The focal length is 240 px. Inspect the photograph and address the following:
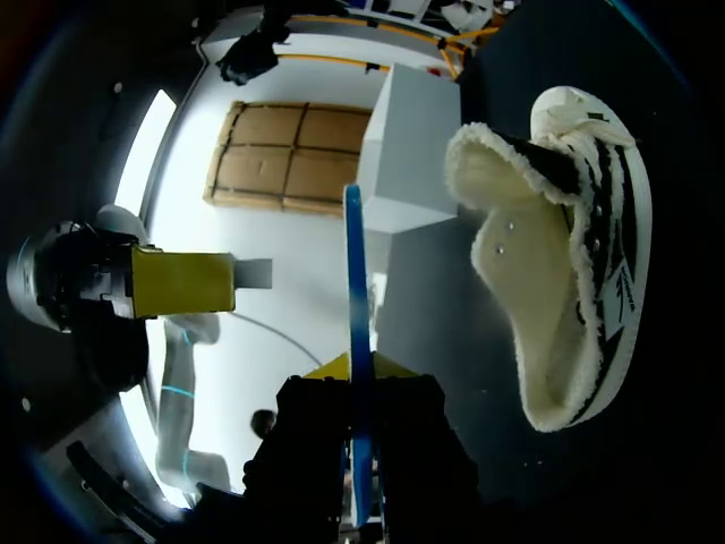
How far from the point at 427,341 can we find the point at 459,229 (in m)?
0.20

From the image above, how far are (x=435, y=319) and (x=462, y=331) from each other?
89mm

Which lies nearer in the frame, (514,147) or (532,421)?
(514,147)

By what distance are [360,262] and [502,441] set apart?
243mm

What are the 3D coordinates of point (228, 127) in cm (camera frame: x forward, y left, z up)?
(130.7, 96.5, 101.7)

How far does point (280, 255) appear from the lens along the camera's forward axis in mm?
1494

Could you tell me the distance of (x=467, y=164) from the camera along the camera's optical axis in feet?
0.37

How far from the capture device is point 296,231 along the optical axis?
150.4cm

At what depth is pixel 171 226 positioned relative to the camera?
1.35 meters

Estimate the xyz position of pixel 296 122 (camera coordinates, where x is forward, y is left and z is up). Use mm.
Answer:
(1378, 452, 996)

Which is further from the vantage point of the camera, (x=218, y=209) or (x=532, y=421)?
(x=218, y=209)

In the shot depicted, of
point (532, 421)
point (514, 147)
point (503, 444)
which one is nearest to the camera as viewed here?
point (514, 147)

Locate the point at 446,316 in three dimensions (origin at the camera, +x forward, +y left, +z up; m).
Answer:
(0.353, -0.131, -0.074)

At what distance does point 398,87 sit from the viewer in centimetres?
33.1

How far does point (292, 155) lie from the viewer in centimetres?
138.2

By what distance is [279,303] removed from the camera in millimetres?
1497

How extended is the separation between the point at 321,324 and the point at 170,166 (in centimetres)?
174.1

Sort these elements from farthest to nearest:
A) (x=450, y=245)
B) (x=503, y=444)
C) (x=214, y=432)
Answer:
(x=214, y=432) > (x=450, y=245) > (x=503, y=444)

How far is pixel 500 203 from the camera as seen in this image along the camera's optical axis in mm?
126

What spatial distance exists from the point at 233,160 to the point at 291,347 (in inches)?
52.38

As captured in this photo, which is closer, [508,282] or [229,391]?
[508,282]

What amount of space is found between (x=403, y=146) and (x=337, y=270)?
1249 mm

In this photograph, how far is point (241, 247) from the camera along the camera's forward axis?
145.3cm
